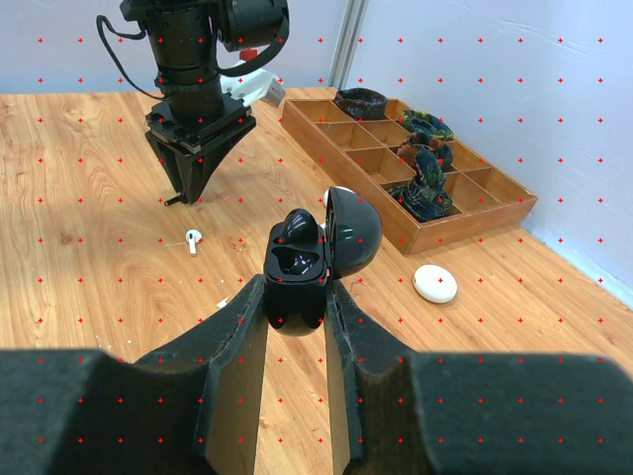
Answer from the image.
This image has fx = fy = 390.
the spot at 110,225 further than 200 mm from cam Yes.
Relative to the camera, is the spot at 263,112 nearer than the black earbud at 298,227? No.
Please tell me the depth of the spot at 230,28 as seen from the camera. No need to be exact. 338 mm.
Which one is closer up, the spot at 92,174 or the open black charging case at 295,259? The open black charging case at 295,259.
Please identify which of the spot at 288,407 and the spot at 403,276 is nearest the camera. The spot at 288,407.
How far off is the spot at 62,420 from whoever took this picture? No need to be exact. 31 mm.
